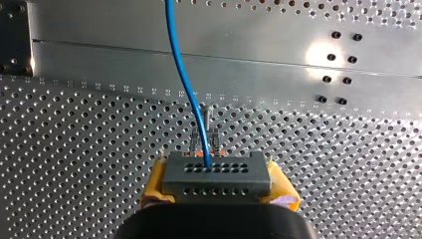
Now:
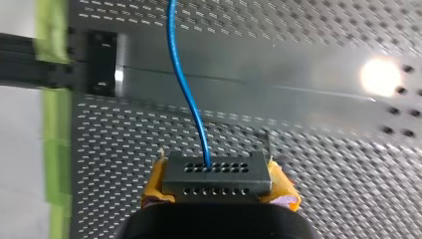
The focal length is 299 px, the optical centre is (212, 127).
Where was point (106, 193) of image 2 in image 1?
[34, 185]
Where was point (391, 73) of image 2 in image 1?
[319, 38]
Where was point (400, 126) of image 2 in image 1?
[330, 91]
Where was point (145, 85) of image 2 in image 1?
[65, 60]
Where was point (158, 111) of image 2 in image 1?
[83, 89]
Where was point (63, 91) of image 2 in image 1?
out of view
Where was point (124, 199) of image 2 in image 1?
[56, 190]
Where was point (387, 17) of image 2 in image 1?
out of view
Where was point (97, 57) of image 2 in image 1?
[5, 31]
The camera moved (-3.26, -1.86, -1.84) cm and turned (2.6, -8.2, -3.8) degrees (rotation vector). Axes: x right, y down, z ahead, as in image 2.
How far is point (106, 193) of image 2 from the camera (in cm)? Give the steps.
Same point in image 1: (34, 185)
Lens distortion: small
Corrected for the turn = (34, 185) rotated by (-2.6, 8.2, 3.8) degrees = (83, 185)
Shift in x = 83 - 106 = -23 px
Pixels from centre = 83 - 212 = -129 px
Depth = (focal length × move right - pixels from centre × move ahead) / shift = (299 × (-3.26) - (-129) × (-1.84)) / (-23) = (-974.74 - 237.36) / (-23) = -1212.1 / (-23) = 52.7 cm
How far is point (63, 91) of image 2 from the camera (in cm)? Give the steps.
Same point in image 1: out of view, so can't triangulate
Depth ≈ 49.0 cm
